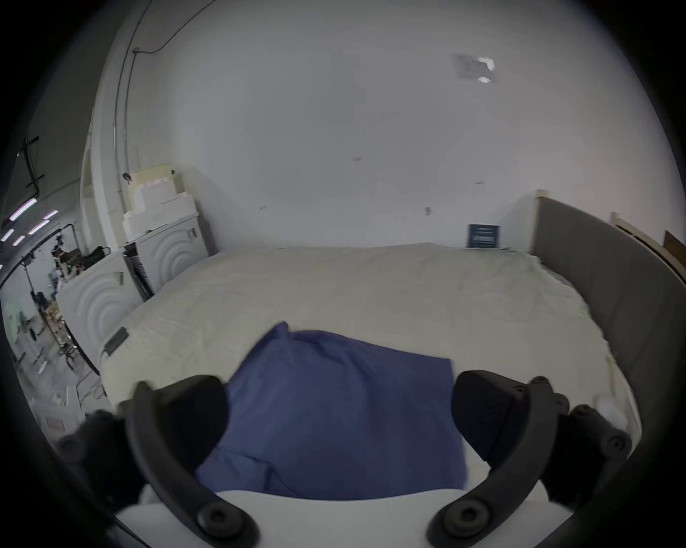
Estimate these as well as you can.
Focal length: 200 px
Given point (294, 328) and point (196, 242), return the one farther from the camera. point (196, 242)
Camera-to-point (266, 344) range? Round it. around 47cm
How far away from the viewer does point (299, 250) sit? Round it. around 108cm
I'd like the distance from the camera to point (201, 133). Round it. around 103cm
Is it more than 23cm from the camera to point (444, 320)? Write 1 for yes and 0 for no. 1
please estimate depth for point (504, 194)
Round it. around 74cm
